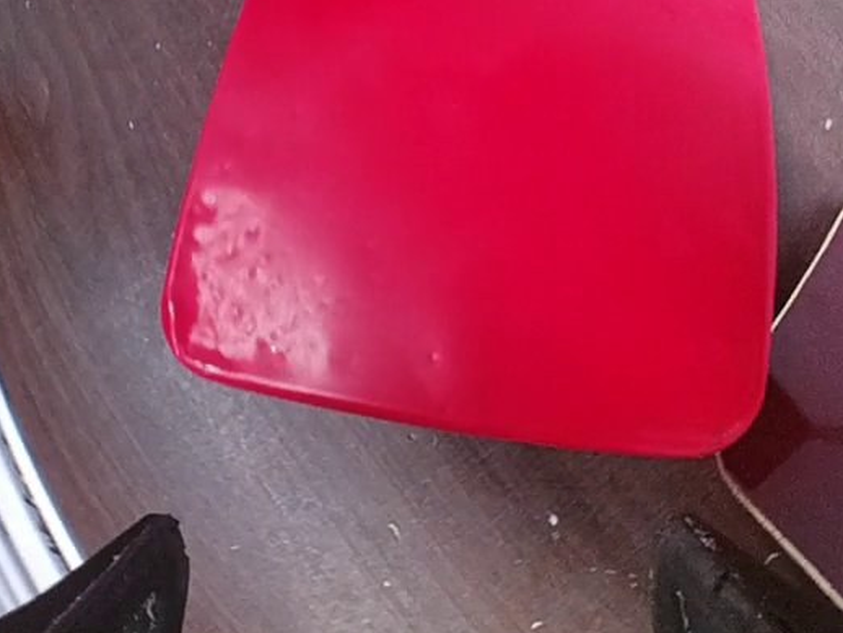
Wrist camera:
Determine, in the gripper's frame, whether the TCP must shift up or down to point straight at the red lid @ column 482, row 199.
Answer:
up
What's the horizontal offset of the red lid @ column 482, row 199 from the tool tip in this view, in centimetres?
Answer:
right by 2
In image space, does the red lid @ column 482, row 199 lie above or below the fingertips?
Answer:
above
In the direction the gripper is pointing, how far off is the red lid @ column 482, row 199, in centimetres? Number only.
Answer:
8
